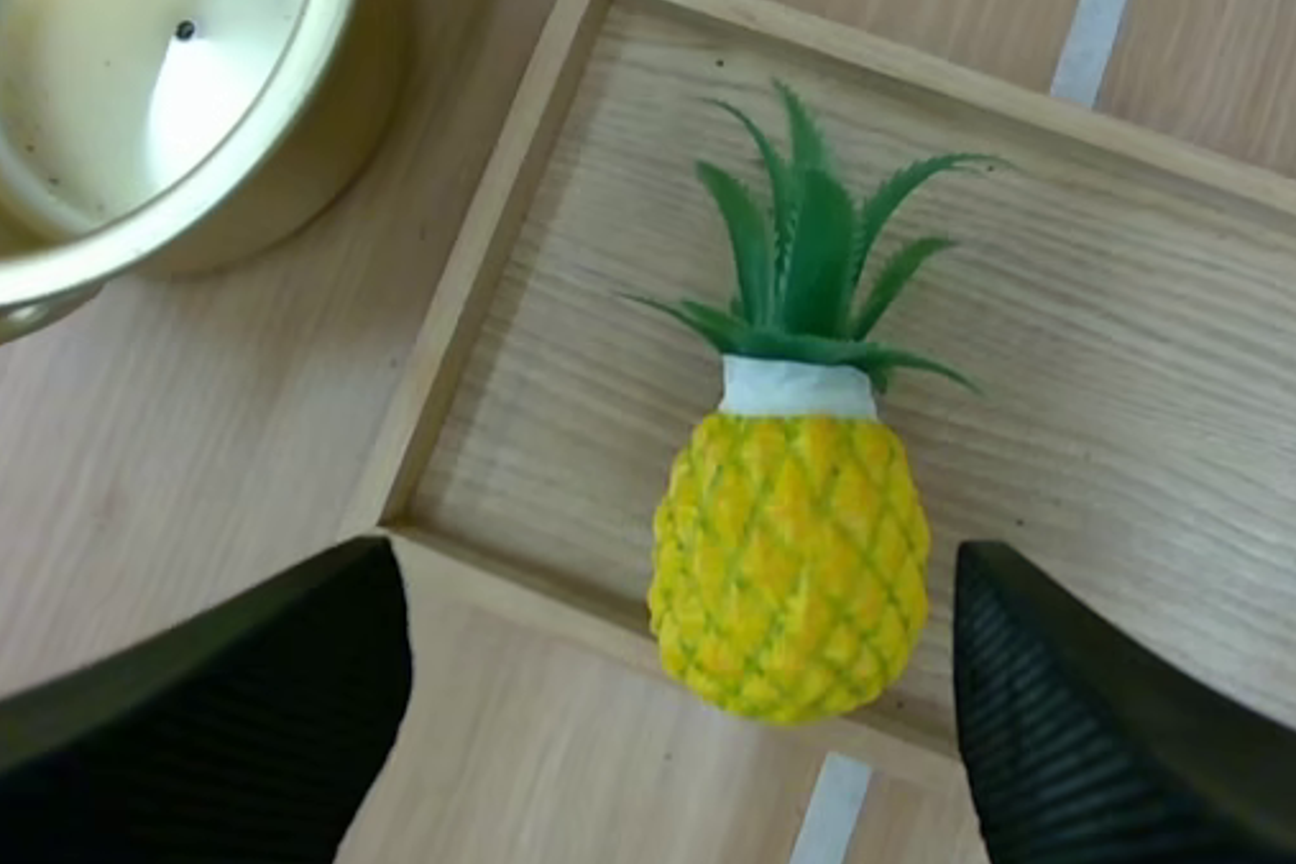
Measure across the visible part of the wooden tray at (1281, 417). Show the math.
Actual size ≈ 15.8 cm
Edge pixels: (883, 765), (1102, 118)
Size in the image = √((1102 − 883)² + (765 − 118)²) = 683 px
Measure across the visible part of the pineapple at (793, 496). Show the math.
Actual size ≈ 11.7 cm
Edge pixels: (778, 722), (818, 128)
Size in the image = √((818 − 778)² + (722 − 128)²) = 595 px
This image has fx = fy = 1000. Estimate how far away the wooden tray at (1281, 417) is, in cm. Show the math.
Distance = focal length × actual size ÷ size in the image = 1000 × 15.8 ÷ 683 = 23.1 cm
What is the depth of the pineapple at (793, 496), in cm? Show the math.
Distance = focal length × actual size ÷ size in the image = 1000 × 11.7 ÷ 595 = 19.7 cm
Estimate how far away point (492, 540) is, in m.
0.247
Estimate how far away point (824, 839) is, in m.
0.241
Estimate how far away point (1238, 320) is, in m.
0.243
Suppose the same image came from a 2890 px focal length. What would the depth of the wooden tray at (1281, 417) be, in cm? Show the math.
Distance = focal length × actual size ÷ size in the image = 2890 × 15.8 ÷ 683 = 66.9 cm
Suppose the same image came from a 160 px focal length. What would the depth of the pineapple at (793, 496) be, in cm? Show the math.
Distance = focal length × actual size ÷ size in the image = 160 × 11.7 ÷ 595 = 3.1 cm
